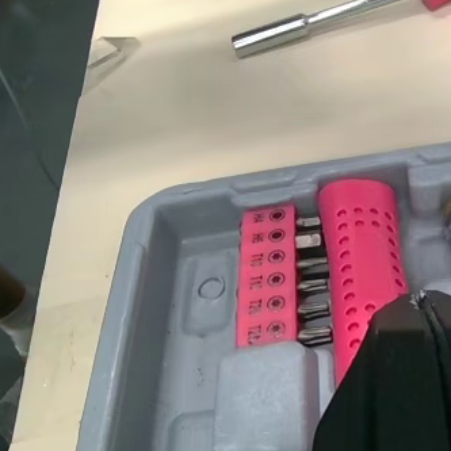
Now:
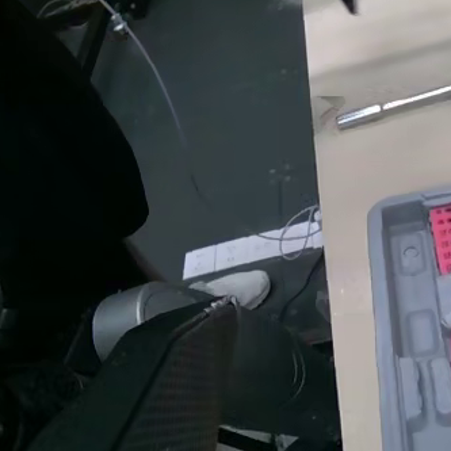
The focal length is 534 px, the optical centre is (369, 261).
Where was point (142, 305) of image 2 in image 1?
out of view
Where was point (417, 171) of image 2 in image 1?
[255, 143]
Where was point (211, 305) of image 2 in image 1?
on the gripper
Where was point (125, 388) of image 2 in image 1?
on the gripper
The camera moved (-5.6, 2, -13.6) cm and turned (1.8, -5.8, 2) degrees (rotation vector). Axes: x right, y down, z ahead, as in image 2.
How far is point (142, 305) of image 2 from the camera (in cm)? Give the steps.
Same point in image 1: out of view, so can't triangulate
Depth: about 40.2 cm
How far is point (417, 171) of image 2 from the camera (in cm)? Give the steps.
Same point in image 1: (255, 143)
Lens distortion: small
Without the rotation = (255, 143) rotated by (-1.8, 5.8, -2) degrees = (307, 165)
Parallax in x = 307 - 417 = -110 px
Pixels from centre = 307 - 369 = -62 px
Depth = (focal length * move right - pixels from centre * move ahead) / parallax = (534 * (-5.6) - (-62) * (-13.6)) / (-110) = (-2990.4 - 843.2) / (-110) = -3833.6 / (-110) = 34.9 cm
